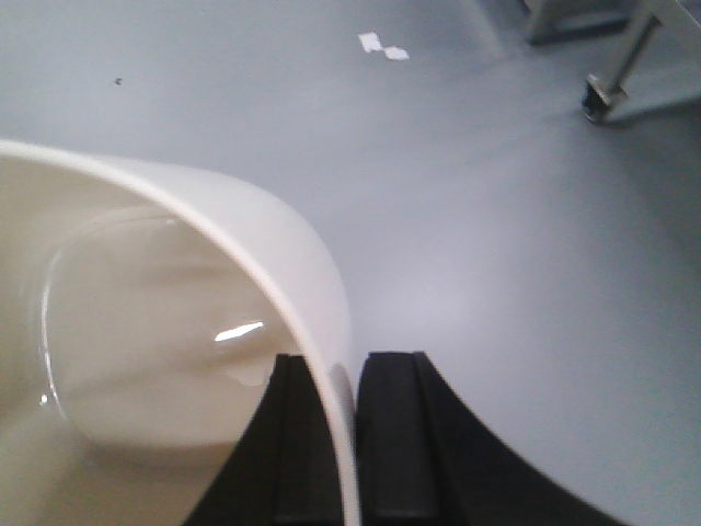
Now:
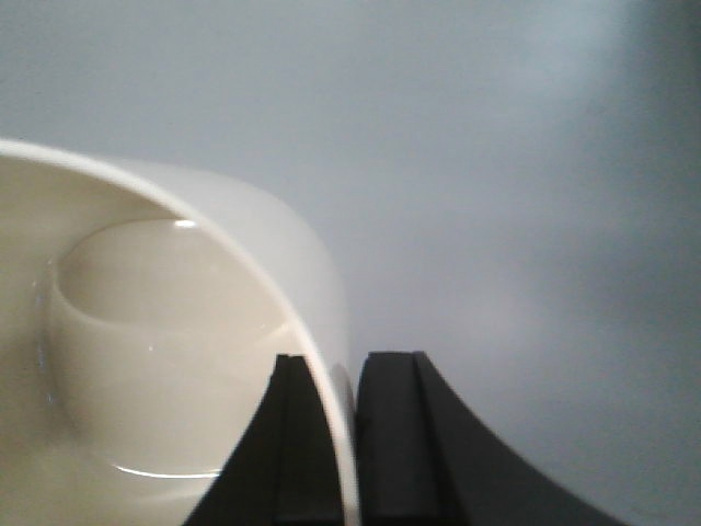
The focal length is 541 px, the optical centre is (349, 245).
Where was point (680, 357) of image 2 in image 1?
[667, 346]
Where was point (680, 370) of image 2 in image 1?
[668, 359]
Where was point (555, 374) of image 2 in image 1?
[544, 366]
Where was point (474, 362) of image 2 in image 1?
[463, 355]
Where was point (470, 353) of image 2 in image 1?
[458, 347]
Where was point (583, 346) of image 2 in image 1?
[570, 338]
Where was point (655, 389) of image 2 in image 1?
[643, 378]
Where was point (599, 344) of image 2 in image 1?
[587, 335]
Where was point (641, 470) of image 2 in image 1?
[631, 459]
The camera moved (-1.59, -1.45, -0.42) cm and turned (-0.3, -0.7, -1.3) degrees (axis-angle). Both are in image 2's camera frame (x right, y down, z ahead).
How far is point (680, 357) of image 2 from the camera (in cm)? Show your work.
Same point in image 1: (667, 346)
Lens distortion: small
Without the rotation = (667, 346) rotated by (0.3, 0.7, 1.3) degrees = (673, 351)
Parallax in x = 673 - 680 = -7 px, too small to triangulate
Depth by eye ~ 116.5 cm
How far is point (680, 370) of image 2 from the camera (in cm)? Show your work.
Same point in image 1: (668, 359)
Lens distortion: small
Without the rotation = (668, 359) rotated by (0.3, 0.7, 1.3) degrees = (674, 364)
Parallax in x = 674 - 680 = -6 px, too small to triangulate
Depth by eye ~ 115.1 cm
